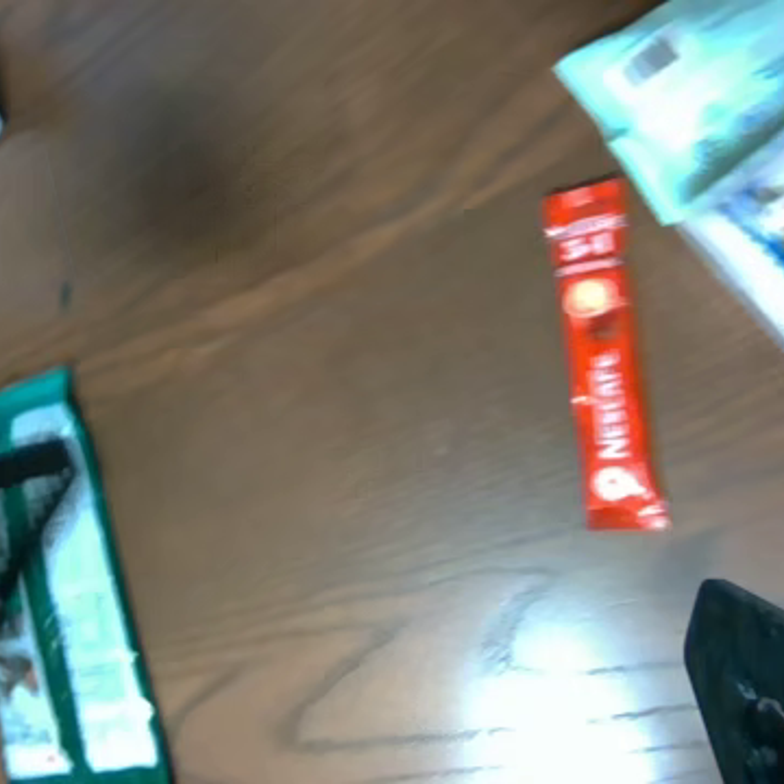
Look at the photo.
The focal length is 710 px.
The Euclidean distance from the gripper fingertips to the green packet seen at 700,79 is 28.5 centimetres.
